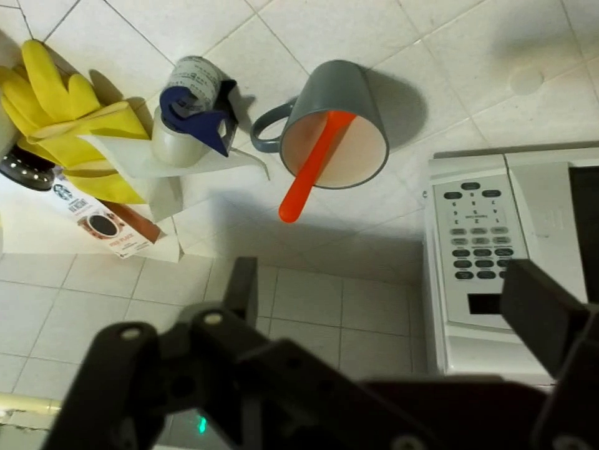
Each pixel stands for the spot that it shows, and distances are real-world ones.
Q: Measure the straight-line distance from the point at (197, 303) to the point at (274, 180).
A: I get 25.0 centimeters.
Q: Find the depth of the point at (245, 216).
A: That's 66.2 centimeters.
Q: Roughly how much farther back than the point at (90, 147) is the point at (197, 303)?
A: 17.7 centimeters.
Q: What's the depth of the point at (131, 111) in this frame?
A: Roughly 50.2 centimeters.
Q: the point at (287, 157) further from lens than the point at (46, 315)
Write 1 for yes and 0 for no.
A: 0
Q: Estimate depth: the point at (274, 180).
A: Somewhere near 59.6 centimeters.
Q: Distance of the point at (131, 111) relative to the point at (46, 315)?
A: About 36.7 centimeters apart.
